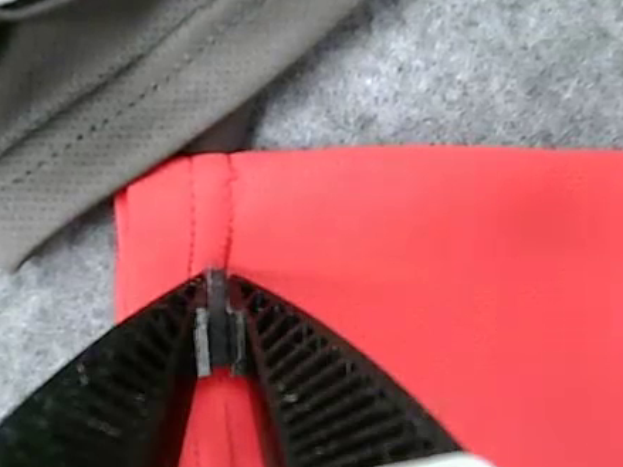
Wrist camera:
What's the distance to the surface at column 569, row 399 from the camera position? 14.0cm
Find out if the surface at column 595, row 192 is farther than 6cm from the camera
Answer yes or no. yes
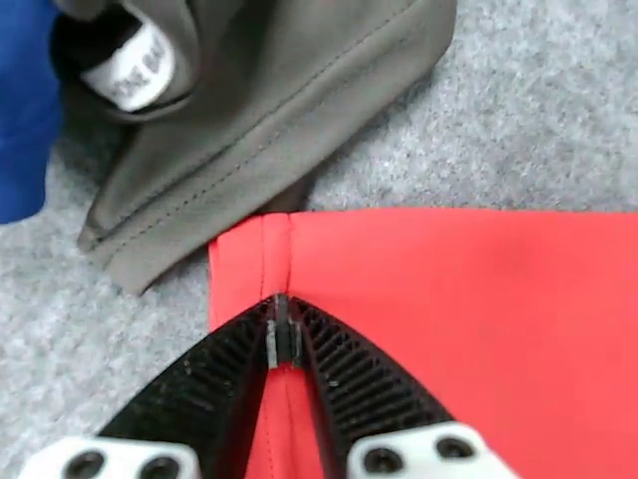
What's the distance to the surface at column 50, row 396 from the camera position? 12.8cm
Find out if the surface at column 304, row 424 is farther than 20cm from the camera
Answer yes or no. no
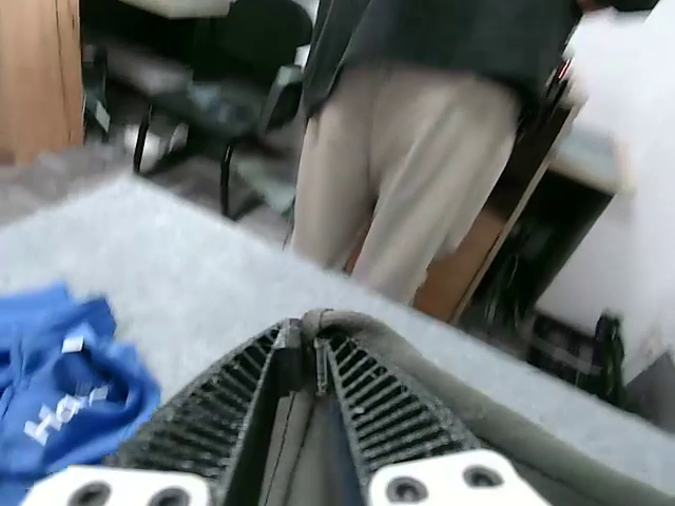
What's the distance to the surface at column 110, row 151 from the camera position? 216.6cm
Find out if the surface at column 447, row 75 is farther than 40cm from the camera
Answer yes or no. yes
